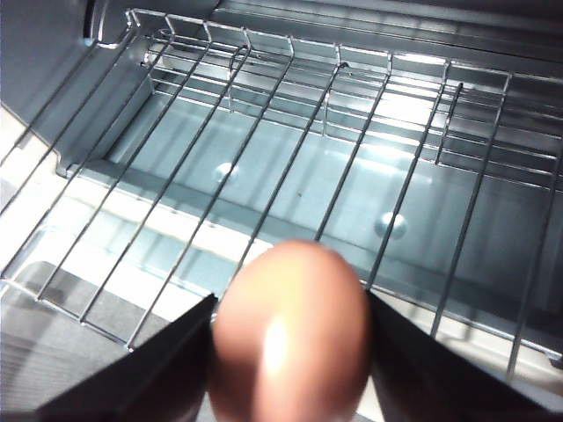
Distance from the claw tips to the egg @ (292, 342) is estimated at 4 centimetres.
